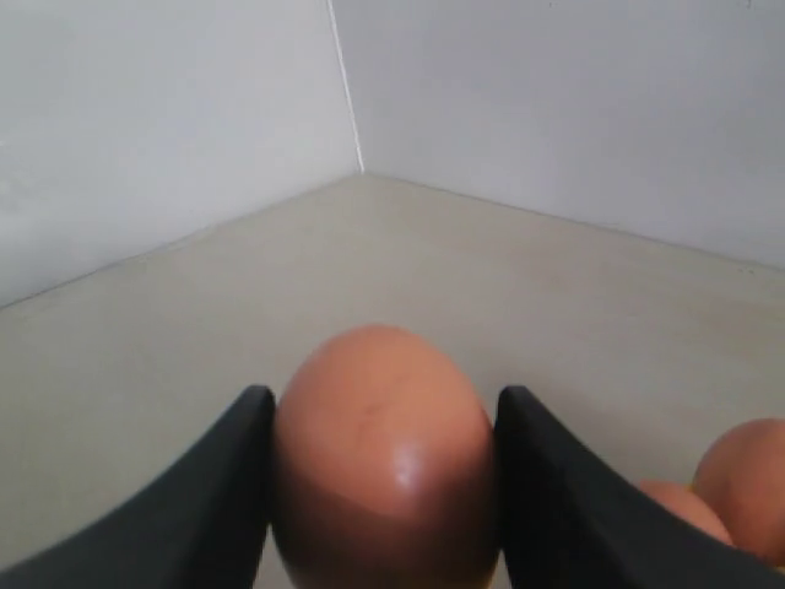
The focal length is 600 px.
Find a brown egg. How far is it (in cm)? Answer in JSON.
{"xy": [385, 477], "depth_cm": 9.7}
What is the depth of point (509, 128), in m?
0.577
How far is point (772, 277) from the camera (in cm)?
41.5
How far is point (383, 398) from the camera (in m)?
0.105
